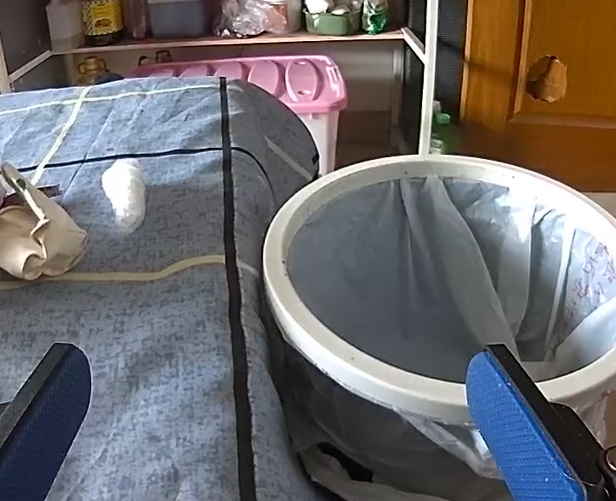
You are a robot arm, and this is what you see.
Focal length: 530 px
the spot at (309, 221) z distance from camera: 349 mm.
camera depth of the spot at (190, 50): 1349 mm.
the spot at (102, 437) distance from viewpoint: 198 mm.
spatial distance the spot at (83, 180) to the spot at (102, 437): 238 mm.
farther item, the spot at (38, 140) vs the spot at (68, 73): The spot at (68, 73).
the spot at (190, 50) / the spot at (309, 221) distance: 1176 mm.
